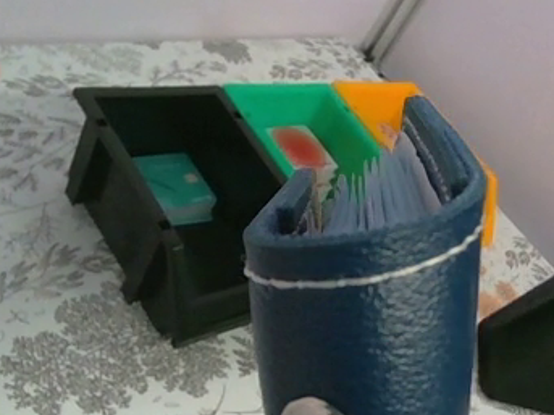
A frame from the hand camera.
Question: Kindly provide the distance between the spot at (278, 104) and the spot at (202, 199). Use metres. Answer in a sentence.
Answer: It's about 0.117 m.

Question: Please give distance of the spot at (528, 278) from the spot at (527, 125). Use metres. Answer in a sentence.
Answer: The distance is about 0.205 m.

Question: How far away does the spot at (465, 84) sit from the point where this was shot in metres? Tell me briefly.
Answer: Looks like 0.864 m.

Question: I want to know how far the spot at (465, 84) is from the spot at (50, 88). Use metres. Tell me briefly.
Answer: Somewhere around 0.496 m.

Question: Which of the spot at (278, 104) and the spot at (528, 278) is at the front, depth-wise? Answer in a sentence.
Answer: That would be the spot at (278, 104).

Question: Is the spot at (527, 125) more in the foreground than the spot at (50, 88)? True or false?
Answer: False

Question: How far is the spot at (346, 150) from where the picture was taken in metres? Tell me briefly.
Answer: Estimated at 0.627 m.

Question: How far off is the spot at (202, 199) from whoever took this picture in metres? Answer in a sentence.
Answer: The depth is 0.557 m.

